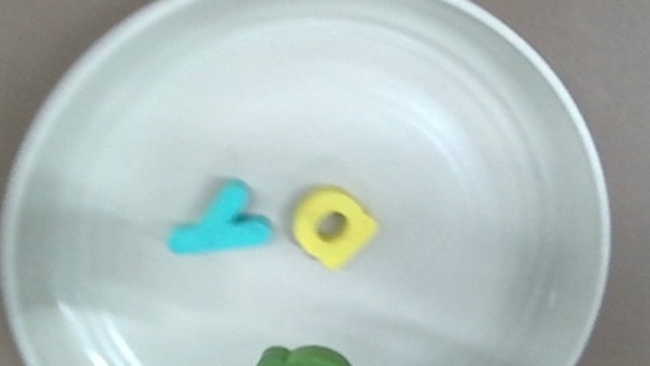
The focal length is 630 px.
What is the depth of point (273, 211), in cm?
22.1
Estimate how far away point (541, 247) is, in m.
0.230
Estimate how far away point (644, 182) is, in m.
0.242
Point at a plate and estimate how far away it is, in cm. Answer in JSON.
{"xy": [288, 79], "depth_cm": 20.8}
